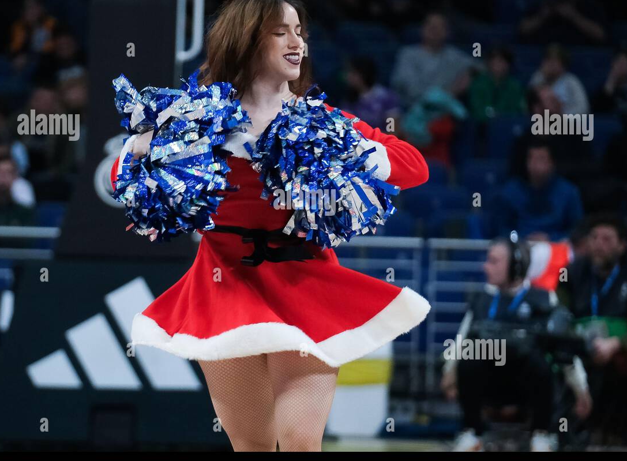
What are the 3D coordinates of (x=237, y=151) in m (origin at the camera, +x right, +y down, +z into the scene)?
(-0.18, -0.19, 2.99)

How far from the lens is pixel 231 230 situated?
303 centimetres

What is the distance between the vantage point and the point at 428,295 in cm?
653

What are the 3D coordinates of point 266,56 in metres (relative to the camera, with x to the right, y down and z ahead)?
(-0.11, -0.43, 3.05)

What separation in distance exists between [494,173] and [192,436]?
300 centimetres

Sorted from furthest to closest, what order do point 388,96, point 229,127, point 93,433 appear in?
1. point 388,96
2. point 93,433
3. point 229,127

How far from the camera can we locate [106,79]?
532cm

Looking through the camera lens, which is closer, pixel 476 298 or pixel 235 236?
pixel 235 236

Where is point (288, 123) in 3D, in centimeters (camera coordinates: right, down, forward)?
(-6, -25, 294)

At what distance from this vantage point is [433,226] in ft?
23.6

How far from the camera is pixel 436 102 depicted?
7.90 m

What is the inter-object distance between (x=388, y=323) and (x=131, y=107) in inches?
32.2

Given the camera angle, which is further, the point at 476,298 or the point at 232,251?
the point at 476,298

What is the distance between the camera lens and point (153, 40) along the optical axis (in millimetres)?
5286

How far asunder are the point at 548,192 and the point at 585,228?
931mm

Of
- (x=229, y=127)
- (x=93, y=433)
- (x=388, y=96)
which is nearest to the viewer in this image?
(x=229, y=127)

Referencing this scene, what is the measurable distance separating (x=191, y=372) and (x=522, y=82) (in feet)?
13.5

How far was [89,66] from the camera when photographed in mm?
5374

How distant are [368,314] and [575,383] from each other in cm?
281

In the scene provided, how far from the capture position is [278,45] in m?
3.04

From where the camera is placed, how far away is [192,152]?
9.57 feet

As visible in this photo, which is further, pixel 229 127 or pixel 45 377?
pixel 45 377

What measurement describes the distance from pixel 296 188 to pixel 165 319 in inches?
20.0
